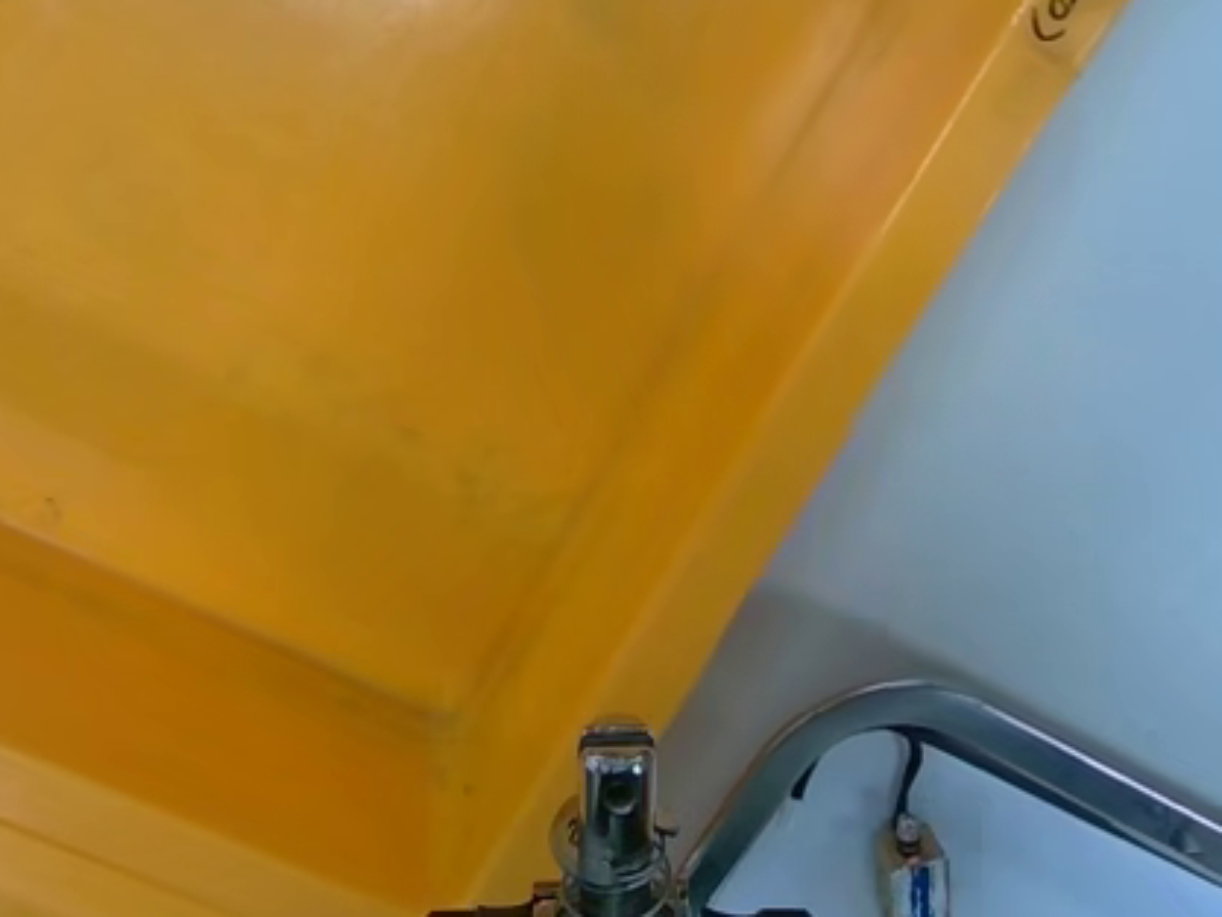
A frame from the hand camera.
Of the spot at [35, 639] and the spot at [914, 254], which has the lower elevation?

the spot at [35, 639]

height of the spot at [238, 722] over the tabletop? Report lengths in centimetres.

approx. 3.0cm

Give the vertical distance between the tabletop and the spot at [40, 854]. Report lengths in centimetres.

approx. 6.5cm

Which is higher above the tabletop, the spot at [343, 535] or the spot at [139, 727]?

the spot at [139, 727]

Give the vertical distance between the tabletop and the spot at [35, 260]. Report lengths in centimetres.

approx. 0.0cm

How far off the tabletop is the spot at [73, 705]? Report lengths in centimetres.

approx. 4.6cm

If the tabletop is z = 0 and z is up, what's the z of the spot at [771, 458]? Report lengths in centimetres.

approx. 6.8cm

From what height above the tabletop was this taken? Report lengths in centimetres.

approx. 26.1cm

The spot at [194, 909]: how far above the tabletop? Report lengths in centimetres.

approx. 6.5cm

